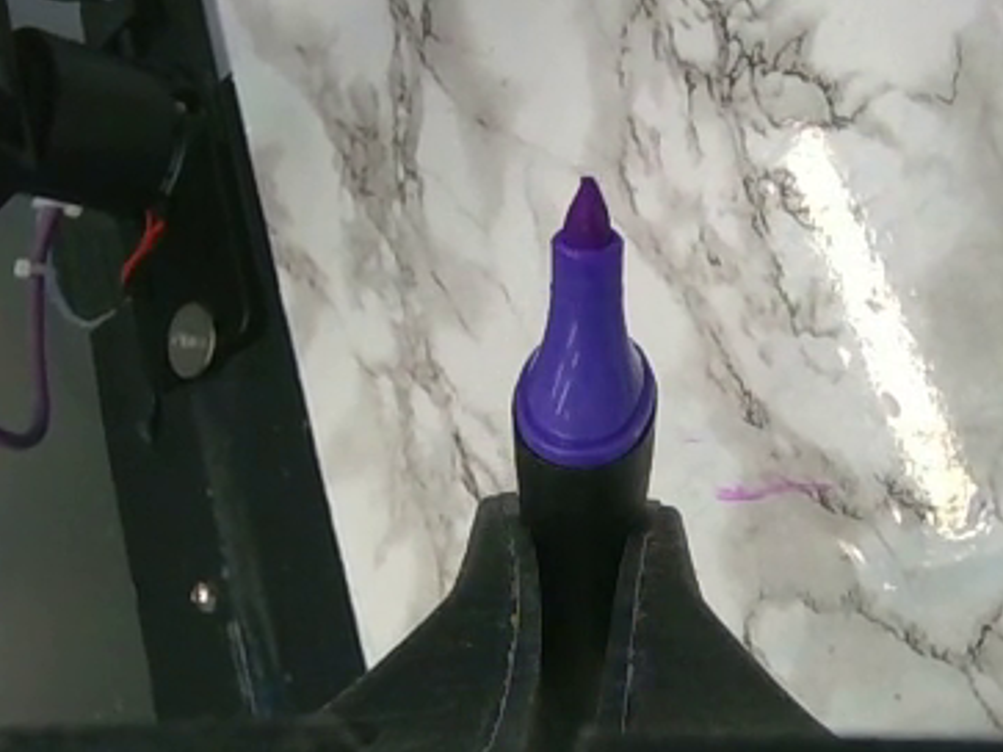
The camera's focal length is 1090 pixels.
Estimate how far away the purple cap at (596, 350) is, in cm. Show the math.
Real size: about 2.5 cm
Opposite edges: (568, 464), (624, 244)
Apparent size = sqrt((624 - 568)^2 + (464 - 244)^2) = 227 px
Depth = focal length * real size / apparent size = 1090 * 2.5 / 227 = 12.0 cm
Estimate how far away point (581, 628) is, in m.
0.099
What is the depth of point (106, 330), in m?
0.472
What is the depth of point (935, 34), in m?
0.272
